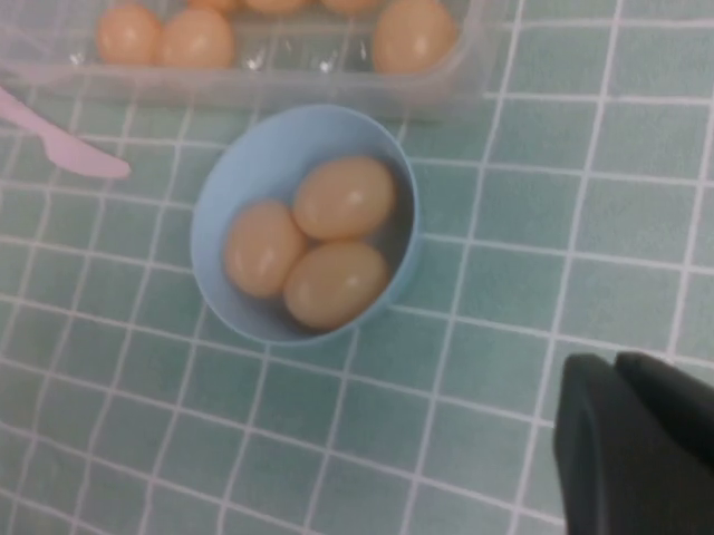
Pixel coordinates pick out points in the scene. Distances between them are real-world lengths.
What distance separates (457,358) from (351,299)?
2.37 inches

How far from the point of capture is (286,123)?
13.28 inches

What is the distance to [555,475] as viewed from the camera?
0.30 meters

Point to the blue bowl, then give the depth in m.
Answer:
(224,213), 0.356 m

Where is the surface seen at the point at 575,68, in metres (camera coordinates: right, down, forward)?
(0.109, -0.100, 0.326)

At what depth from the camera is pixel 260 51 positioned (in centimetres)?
40.9

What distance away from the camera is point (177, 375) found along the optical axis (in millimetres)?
385

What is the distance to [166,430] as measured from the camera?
0.38 m

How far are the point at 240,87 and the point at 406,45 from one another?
0.300 feet

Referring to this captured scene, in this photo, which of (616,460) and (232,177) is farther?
(232,177)

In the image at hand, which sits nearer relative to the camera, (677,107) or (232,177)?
(677,107)

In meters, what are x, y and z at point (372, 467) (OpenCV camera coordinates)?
(0.012, 0.094, 0.330)

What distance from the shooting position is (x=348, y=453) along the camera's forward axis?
33.6 cm

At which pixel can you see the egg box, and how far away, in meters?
(280,84), 0.329 meters

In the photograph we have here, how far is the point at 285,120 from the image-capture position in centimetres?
33.6

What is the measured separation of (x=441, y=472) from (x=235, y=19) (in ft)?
0.97

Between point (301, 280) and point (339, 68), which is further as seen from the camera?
point (339, 68)

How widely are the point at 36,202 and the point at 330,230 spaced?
0.25m

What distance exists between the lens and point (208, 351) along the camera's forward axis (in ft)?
1.25
